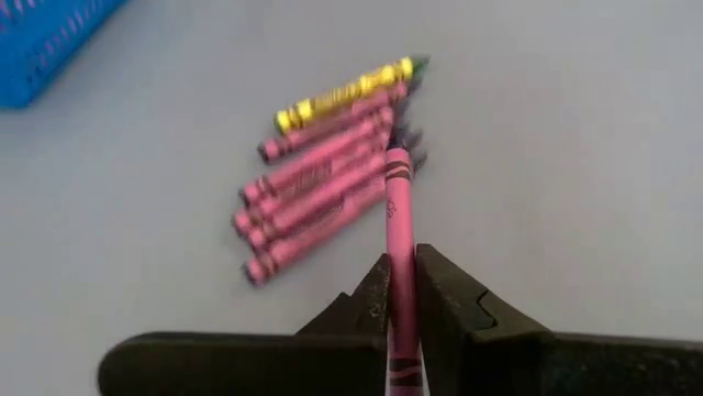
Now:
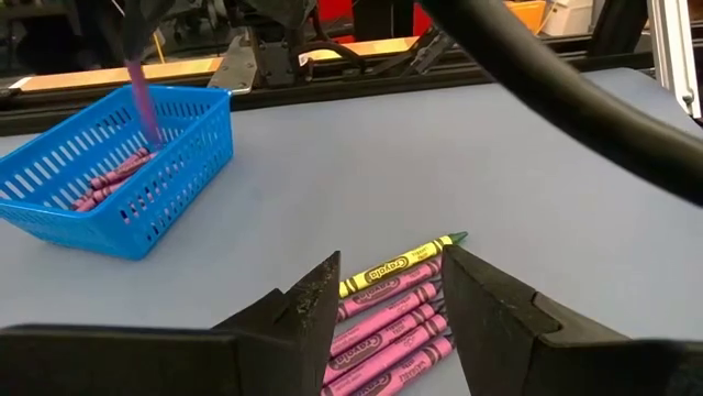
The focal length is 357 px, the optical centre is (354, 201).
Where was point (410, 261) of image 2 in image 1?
[363, 88]
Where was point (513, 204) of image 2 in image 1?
[481, 26]
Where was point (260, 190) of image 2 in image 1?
[176, 23]
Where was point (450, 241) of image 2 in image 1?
[411, 67]
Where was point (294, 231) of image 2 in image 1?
[223, 65]
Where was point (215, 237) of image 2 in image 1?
[122, 77]
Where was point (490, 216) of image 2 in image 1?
[455, 39]
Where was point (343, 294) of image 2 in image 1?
[285, 125]
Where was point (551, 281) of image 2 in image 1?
[521, 101]
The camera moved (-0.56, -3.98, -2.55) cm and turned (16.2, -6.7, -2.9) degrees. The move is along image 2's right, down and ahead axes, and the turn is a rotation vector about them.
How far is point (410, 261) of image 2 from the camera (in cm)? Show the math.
In image 1: (363, 88)
Lens distortion: small
Corrected for the turn = (363, 88) rotated by (-16.2, 6.7, 2.9) degrees = (407, 194)
Shift in y = 194 - 261 = -67 px
Pixels from centre = 194 - 201 = -7 px
Depth = (focal length × move down - pixels from centre × move ahead) / shift = (357 × (-3.98) - (-7) × (-2.55)) / (-67) = (-1420.86 - 17.85) / (-67) = -1438.71 / (-67) = 21.5 cm
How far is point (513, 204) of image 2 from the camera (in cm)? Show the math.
In image 1: (481, 26)
Lens distortion: small
Corrected for the turn = (481, 26) rotated by (-16.2, 6.7, 2.9) degrees = (523, 141)
Shift in y = 141 - 204 = -63 px
Pixels from centre = 141 - 201 = -60 px
Depth = (focal length × move down - pixels from centre × move ahead) / shift = (357 × (-3.98) - (-60) × (-2.55)) / (-63) = (-1420.86 - 153) / (-63) = -1573.86 / (-63) = 25.0 cm
